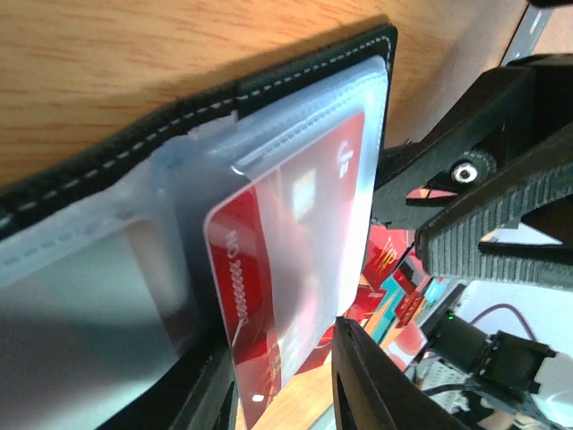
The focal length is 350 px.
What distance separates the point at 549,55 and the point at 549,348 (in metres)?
0.40

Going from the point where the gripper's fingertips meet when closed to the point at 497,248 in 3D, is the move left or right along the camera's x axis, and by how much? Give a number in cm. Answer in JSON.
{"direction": "right", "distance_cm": 6.1}

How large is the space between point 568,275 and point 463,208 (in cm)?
4.0

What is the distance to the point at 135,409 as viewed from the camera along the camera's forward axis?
53 mm

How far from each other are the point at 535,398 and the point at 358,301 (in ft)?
1.08

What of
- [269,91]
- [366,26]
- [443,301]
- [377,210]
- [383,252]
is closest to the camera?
[269,91]

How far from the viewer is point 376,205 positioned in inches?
5.05

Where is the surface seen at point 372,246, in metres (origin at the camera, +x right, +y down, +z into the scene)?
(0.043, 0.017, 0.172)

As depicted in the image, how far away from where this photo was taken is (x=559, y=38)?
0.26m

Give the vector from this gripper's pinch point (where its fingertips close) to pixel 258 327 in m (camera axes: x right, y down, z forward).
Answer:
(-0.007, -0.004, -0.006)

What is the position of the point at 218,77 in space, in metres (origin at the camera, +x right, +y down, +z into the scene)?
(-0.013, -0.026, 0.067)

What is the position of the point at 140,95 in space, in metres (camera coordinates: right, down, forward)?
(-0.024, -0.019, 0.058)

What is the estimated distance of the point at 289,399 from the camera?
19.1 cm

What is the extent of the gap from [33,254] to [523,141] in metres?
0.16

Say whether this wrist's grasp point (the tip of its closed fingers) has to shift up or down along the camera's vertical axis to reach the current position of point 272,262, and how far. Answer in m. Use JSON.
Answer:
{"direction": "up", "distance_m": 0.022}

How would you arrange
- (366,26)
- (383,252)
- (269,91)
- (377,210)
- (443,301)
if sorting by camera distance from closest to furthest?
(269,91) → (366,26) → (377,210) → (383,252) → (443,301)

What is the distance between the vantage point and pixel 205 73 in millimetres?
64

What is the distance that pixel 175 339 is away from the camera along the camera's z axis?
0.08 m

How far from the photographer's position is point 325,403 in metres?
0.26

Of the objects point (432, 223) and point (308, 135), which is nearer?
point (308, 135)

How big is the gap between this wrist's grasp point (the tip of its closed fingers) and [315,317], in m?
0.03

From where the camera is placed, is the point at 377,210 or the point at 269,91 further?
the point at 377,210

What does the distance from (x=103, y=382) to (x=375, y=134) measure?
3.62 inches

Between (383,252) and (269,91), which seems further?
(383,252)

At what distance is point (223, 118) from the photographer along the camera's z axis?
0.217 feet

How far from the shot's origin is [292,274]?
9.6 cm

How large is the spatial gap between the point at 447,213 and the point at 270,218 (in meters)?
0.05
